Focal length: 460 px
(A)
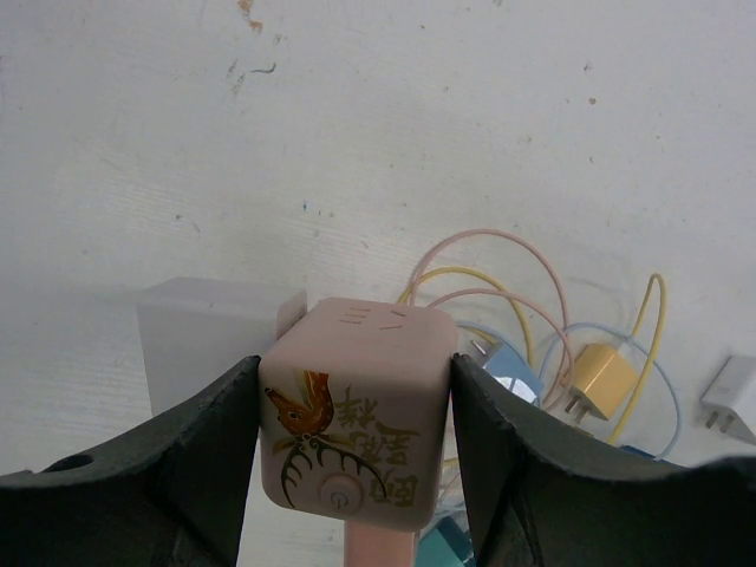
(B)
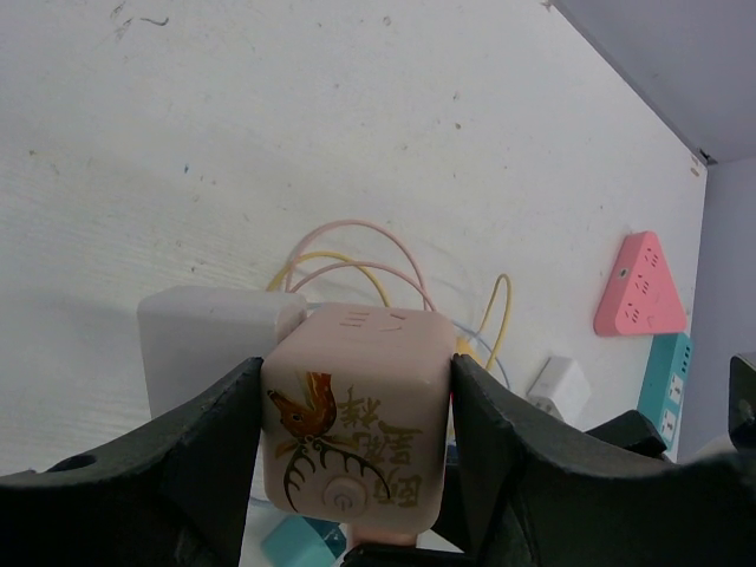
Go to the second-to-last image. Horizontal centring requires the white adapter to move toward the left.
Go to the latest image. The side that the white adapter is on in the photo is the right.
